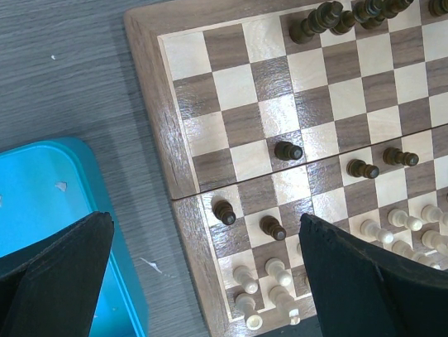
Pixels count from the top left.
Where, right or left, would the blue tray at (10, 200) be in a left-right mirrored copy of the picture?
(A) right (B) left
(A) right
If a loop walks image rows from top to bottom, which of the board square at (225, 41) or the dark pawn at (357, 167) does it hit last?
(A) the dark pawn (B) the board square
(A) the dark pawn
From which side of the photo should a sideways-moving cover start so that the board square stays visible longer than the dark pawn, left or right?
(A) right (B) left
(A) right
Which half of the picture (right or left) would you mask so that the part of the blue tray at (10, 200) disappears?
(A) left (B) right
(A) left
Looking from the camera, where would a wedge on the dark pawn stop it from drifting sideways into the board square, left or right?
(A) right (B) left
(B) left
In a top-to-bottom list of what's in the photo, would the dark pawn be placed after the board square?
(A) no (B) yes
(B) yes
